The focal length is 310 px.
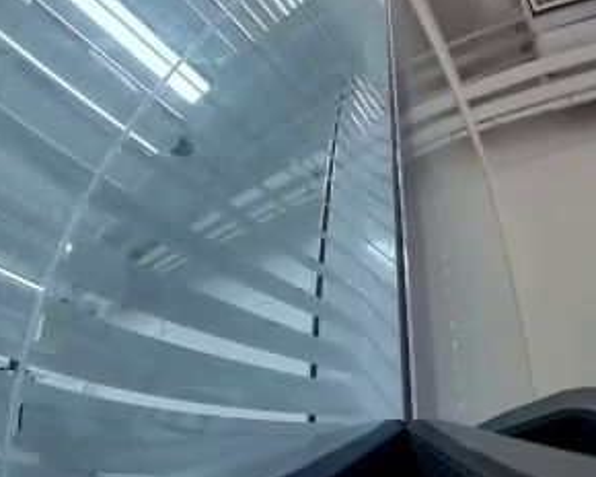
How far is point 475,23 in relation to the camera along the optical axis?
168.0 centimetres

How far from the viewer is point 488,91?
4.858ft

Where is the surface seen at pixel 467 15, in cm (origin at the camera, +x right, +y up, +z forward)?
(104.7, 157.4, 166.0)

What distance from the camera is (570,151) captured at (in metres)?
1.486

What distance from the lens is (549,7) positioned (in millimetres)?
1093

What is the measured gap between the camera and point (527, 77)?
133.4 centimetres

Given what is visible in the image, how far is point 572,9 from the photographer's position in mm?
1051

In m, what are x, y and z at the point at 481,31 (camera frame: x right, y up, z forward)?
(1.163, 1.476, 1.672)

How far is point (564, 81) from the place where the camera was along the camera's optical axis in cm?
125.9

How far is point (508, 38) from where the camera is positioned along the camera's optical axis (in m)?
1.602

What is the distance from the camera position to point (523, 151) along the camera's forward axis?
172.6 cm

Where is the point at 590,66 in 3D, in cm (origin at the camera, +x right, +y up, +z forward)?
(161.8, 108.2, 116.7)
